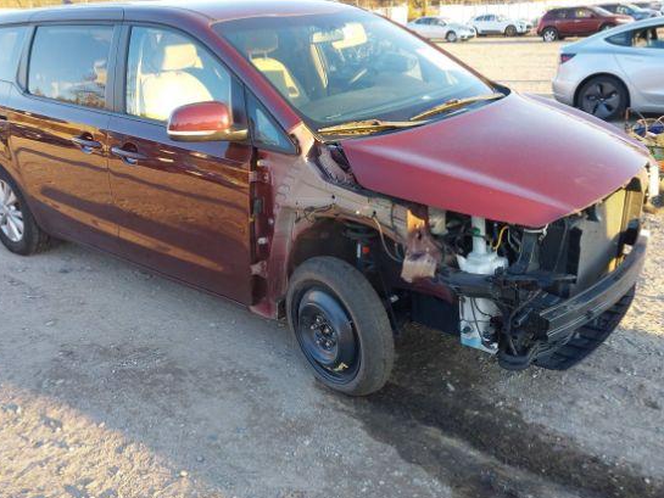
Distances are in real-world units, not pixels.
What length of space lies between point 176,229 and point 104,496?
157 centimetres

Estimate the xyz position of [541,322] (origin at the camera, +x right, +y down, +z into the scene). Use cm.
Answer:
(85, 30, 275)

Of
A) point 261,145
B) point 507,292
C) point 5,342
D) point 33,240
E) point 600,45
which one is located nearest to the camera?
point 507,292

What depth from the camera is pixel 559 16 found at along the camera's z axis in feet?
105

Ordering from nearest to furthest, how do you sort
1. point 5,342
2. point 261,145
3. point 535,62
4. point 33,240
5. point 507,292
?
point 507,292 < point 261,145 < point 5,342 < point 33,240 < point 535,62

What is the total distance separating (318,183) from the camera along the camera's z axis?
3.12 meters

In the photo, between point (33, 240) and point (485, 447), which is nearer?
point (485, 447)

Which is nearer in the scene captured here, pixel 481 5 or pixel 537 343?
pixel 537 343

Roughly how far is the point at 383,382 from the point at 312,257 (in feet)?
2.37

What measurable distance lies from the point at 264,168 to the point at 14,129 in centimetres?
260

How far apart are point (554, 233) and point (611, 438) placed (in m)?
1.05

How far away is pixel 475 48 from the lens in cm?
3087

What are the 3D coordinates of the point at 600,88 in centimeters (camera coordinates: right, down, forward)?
(390, -234, 975)

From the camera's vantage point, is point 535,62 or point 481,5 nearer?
point 535,62

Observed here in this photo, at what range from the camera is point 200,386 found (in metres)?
3.64

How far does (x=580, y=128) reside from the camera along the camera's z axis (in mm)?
3506

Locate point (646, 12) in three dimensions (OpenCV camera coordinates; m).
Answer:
(15.54, -11.70, 33.08)

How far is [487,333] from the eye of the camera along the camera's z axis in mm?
3042

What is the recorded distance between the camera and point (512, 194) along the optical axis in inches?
107

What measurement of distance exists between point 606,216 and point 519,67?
17.0 m

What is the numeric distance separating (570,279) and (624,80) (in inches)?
306

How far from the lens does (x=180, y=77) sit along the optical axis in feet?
12.3

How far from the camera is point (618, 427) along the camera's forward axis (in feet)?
10.5
